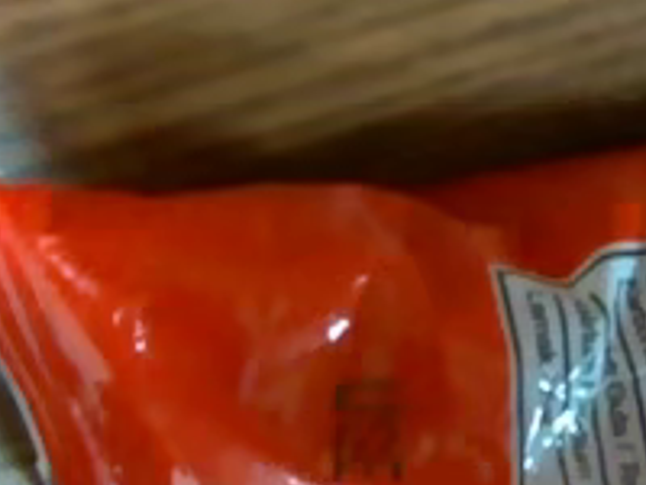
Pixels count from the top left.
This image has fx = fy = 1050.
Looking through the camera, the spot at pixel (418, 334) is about 2.7 in away.
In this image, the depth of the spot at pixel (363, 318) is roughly 2.7 in.
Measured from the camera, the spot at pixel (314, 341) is 2.7 in away.
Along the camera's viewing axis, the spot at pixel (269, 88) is 2.9 in out.
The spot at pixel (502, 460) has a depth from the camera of 2.7 in.
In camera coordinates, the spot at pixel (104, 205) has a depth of 2.8 in.
